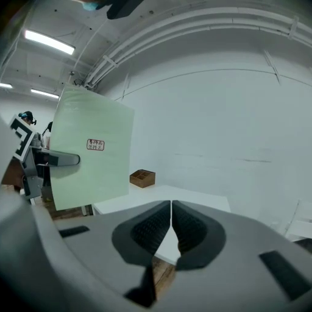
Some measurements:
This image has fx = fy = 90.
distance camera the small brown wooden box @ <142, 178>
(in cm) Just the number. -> 85.0
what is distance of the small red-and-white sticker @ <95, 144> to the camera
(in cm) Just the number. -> 24.9
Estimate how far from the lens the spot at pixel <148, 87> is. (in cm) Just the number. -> 129.0
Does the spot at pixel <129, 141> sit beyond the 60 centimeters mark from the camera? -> No.
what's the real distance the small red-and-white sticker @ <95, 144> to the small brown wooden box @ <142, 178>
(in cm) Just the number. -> 65.0
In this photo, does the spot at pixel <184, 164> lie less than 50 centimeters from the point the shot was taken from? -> No.
